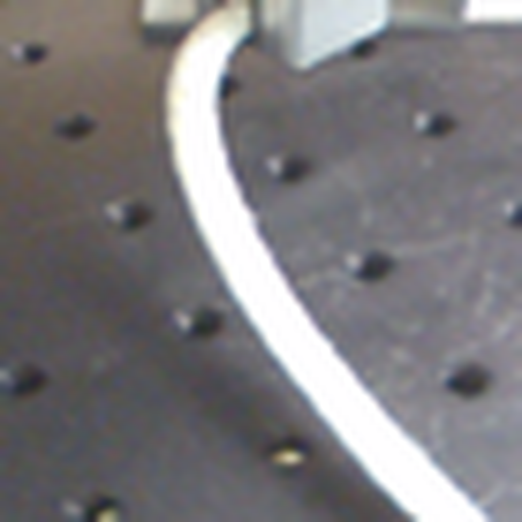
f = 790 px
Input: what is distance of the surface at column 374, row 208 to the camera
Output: About 14.8 centimeters
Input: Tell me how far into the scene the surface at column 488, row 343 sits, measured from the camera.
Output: About 13.3 centimeters
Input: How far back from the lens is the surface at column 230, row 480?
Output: About 12.2 centimeters
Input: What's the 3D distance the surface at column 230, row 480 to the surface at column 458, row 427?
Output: About 2.8 centimeters
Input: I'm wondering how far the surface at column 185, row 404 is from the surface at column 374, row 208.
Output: About 4.6 centimeters
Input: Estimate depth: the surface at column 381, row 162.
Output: About 15.4 centimeters
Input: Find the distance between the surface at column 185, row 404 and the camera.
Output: About 12.9 centimeters
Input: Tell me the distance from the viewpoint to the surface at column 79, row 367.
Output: About 13.4 centimeters
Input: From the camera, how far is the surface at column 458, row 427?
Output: About 12.5 centimeters
